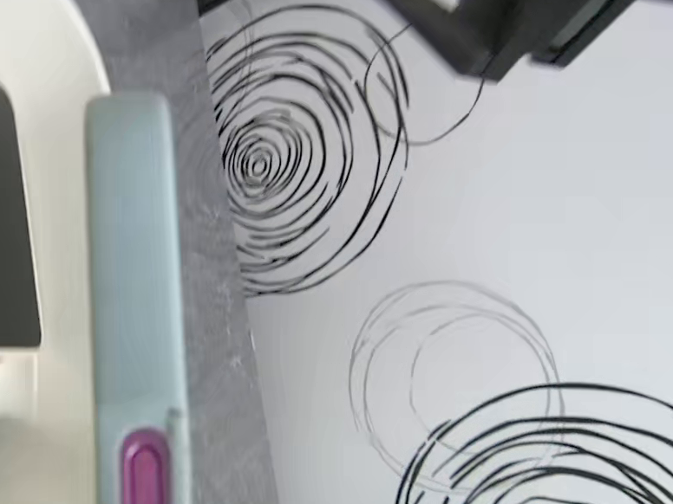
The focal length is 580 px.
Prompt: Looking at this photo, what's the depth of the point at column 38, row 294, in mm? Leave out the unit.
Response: 306

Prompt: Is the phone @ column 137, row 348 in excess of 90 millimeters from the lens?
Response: No

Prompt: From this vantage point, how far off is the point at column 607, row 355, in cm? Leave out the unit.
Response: 62.2

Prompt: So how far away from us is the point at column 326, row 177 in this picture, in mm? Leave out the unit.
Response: 710

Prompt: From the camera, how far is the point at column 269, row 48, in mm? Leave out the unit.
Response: 746

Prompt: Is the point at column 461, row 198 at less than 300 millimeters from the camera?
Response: No

